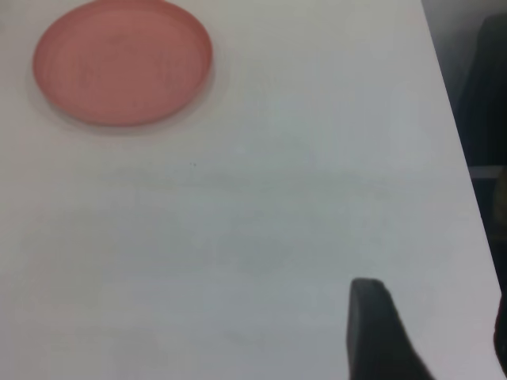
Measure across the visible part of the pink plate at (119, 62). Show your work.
Physical size ≈ 20.4 cm
Edge pixels: (33, 62), (211, 62)
Size in the image = 211 - 33 = 178 px
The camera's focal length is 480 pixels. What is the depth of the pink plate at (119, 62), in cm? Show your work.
Distance from the camera = focal length · physical size / size in the image = 480 · 20.4 / 178 = 55.0 cm
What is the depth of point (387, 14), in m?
0.644
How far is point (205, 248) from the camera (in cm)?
46.2
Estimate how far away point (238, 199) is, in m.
0.490
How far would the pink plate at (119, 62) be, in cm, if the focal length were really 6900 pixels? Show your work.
Distance from the camera = focal length · physical size / size in the image = 6900 · 20.4 / 178 = 790.8 cm
